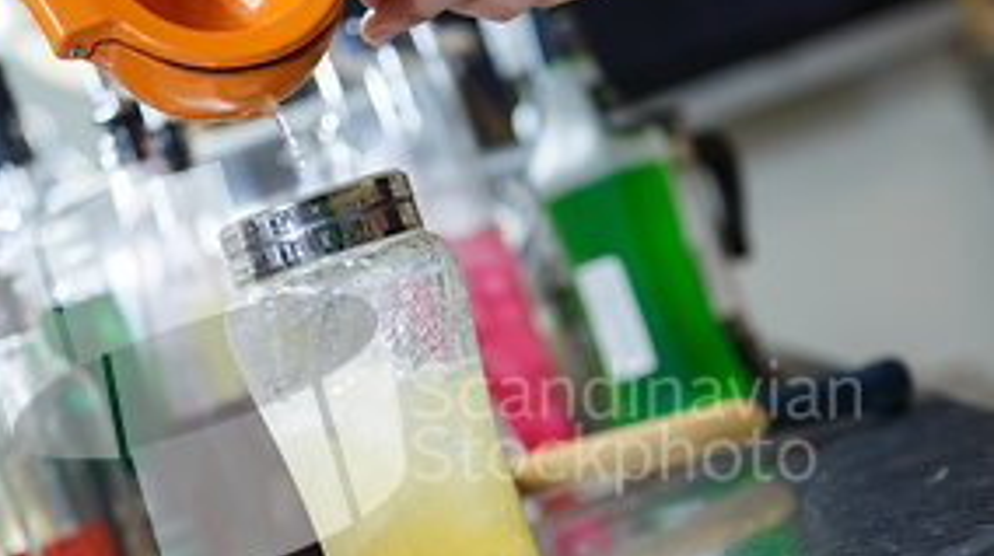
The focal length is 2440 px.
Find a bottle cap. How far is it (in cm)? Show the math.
Position in the image: (320, 225)
Endpoints: (225, 257), (414, 197)
Apparent size = sqrt((414 - 225)**2 + (257 - 197)**2) = 198 px
Physical size ~ 5.7 cm
Distance from the camera = focal length * physical size / apparent size = 2440 * 5.7 / 198 = 70.2 cm
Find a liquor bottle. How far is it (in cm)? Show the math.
Position in the image: (624, 243)
Endpoints: (537, 15), (680, 407)
Apparent size = sqrt((680 - 537)**2 + (407 - 15)**2) = 417 px
Physical size ~ 19.7 cm
Distance from the camera = focal length * physical size / apparent size = 2440 * 19.7 / 417 = 115.3 cm
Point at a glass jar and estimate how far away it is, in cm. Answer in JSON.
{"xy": [393, 445], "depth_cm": 72.2}
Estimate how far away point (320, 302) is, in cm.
71.5
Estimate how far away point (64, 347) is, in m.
0.979
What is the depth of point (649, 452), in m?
1.024
